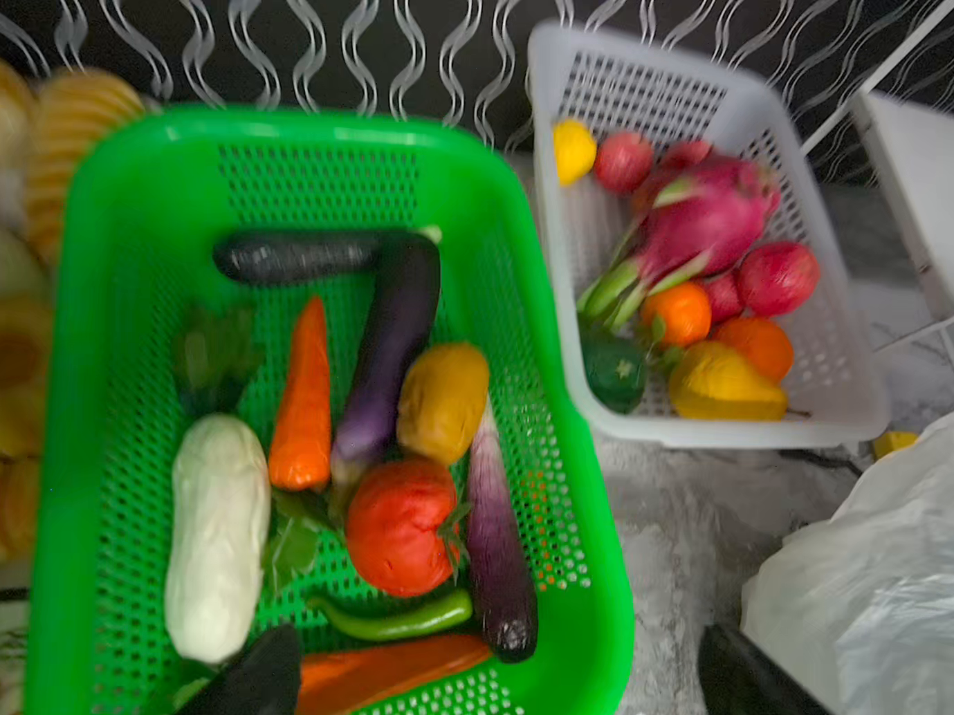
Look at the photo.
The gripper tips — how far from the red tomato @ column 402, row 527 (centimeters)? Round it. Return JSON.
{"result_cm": 18}
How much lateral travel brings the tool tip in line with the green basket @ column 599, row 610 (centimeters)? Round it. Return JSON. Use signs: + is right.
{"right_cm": 6}
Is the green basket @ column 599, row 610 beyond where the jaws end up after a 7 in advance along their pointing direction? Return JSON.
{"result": false}
